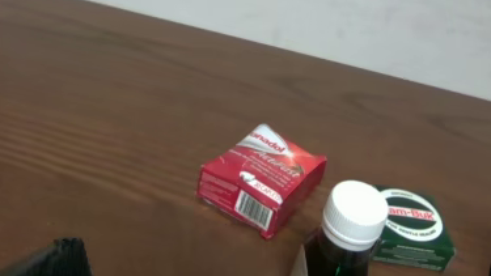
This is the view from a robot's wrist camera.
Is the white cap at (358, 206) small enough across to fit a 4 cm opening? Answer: yes
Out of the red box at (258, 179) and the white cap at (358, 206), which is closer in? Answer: the white cap
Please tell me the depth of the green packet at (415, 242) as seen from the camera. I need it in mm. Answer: 315 mm
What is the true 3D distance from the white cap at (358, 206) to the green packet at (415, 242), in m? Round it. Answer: 0.14 m
